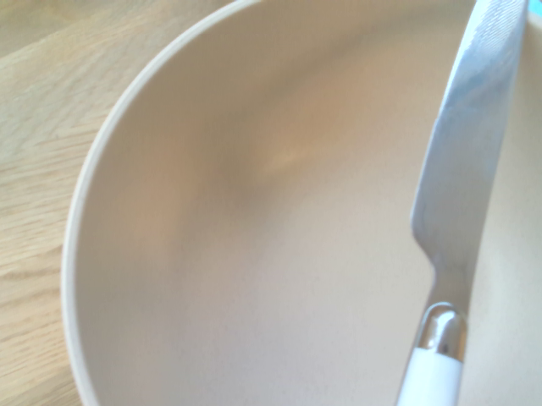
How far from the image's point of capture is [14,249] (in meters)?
0.230

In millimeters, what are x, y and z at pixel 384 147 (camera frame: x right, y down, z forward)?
(52, -23, 238)

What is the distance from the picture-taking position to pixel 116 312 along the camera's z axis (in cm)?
16.8

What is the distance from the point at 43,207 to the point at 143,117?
0.333 feet

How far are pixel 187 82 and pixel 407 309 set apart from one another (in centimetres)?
13.9

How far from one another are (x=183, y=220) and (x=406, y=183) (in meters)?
0.106

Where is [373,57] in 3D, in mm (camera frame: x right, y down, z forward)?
(41, -57, 208)

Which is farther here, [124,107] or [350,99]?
[350,99]

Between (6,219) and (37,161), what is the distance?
1.15 inches

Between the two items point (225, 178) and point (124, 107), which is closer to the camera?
point (124, 107)

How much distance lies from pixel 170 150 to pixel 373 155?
0.100 m

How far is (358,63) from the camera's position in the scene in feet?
0.688

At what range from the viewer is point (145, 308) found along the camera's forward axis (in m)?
0.183

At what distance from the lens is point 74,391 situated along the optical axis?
22.1 centimetres

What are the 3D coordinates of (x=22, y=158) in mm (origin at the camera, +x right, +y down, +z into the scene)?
(-115, -18, 239)

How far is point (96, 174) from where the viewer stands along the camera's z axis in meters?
0.151

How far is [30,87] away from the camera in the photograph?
0.807 ft

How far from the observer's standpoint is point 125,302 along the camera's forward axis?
17.3 cm

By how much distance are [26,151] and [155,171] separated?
3.62 inches

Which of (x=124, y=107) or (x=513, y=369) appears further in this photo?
(x=513, y=369)

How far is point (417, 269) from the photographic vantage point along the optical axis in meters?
0.235
